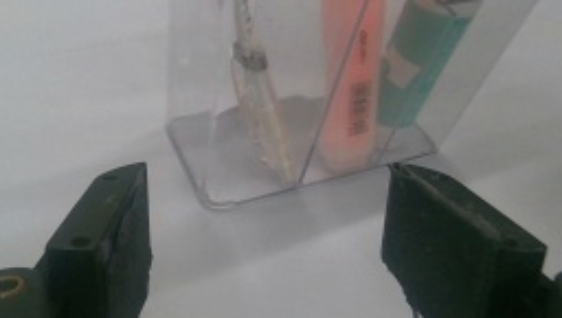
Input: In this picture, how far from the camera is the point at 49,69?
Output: 24.1 centimeters
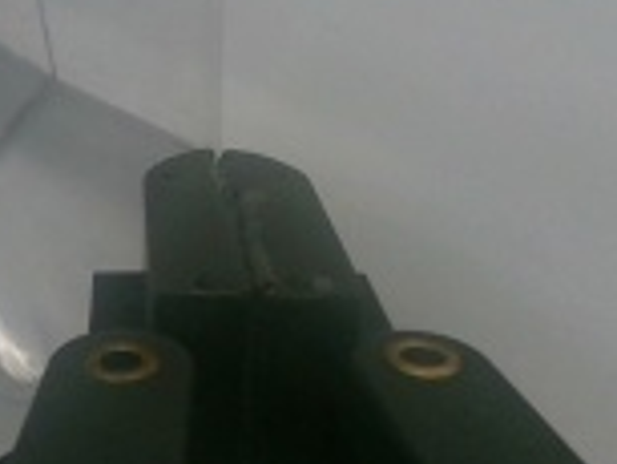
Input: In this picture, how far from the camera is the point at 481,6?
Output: 19.7 centimeters
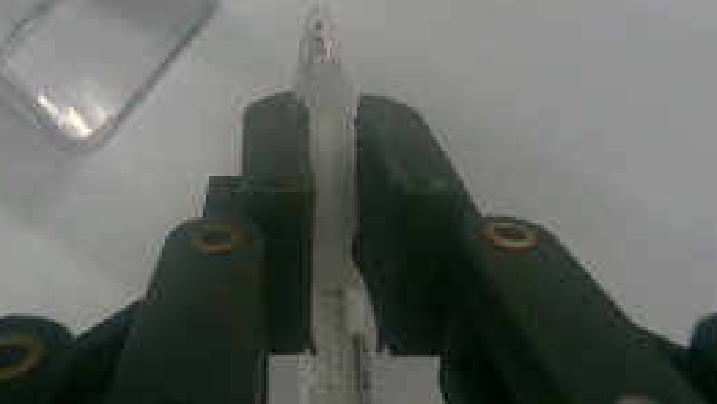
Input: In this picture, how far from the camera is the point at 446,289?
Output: 8.3 centimeters
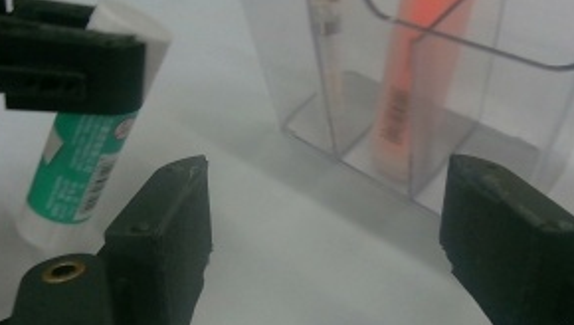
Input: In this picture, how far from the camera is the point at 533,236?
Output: 7.0 centimeters
